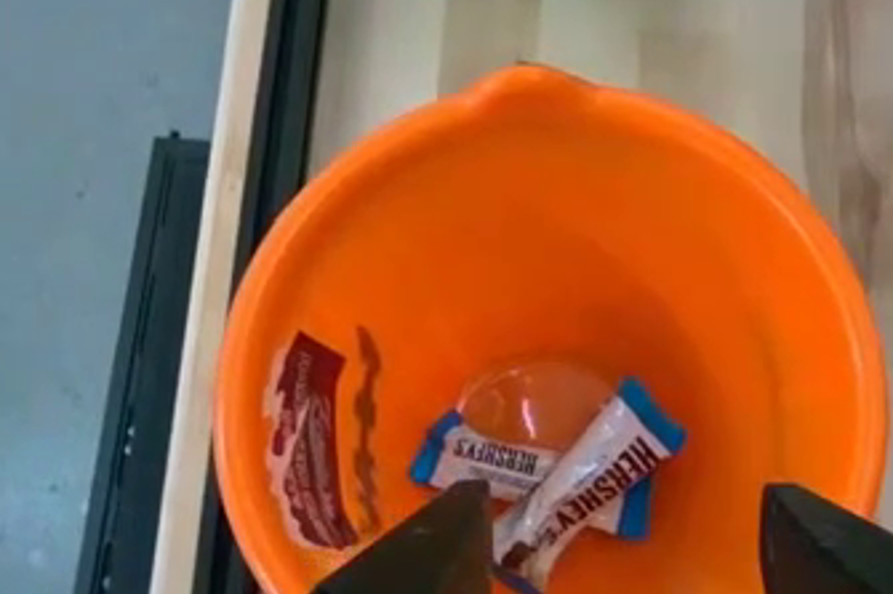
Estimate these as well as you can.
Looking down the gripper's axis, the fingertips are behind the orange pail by 18 cm.
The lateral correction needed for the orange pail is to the left.
